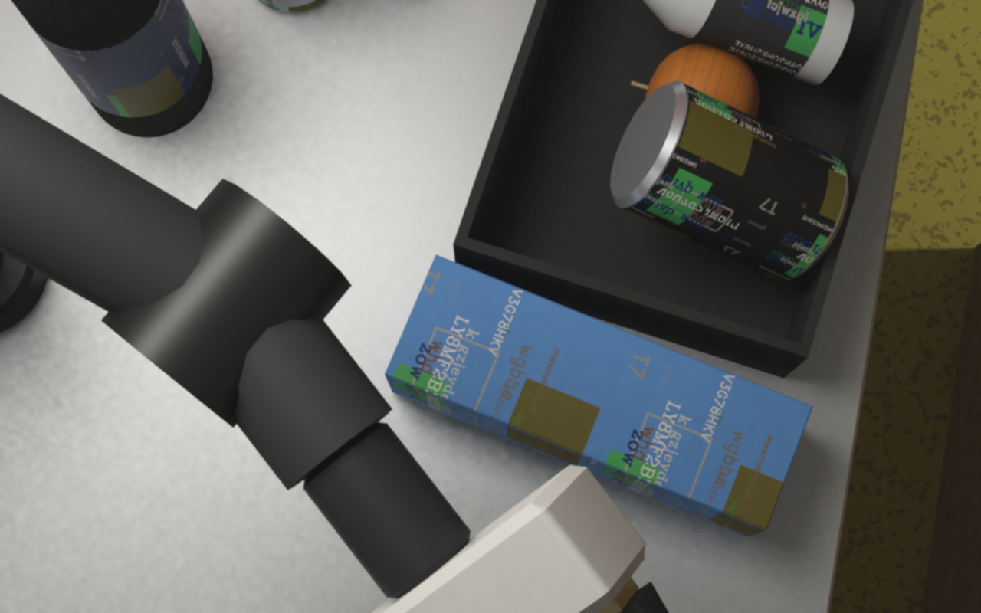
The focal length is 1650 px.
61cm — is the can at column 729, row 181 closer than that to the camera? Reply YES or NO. NO
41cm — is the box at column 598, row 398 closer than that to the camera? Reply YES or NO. NO
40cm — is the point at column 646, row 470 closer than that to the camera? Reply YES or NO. NO
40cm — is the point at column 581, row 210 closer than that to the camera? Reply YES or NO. NO
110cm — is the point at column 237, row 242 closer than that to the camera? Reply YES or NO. YES
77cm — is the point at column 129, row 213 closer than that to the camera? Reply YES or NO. YES
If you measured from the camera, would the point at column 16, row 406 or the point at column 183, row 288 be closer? The closer one is the point at column 183, row 288.
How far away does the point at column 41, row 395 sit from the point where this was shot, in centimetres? That's 95.4cm.
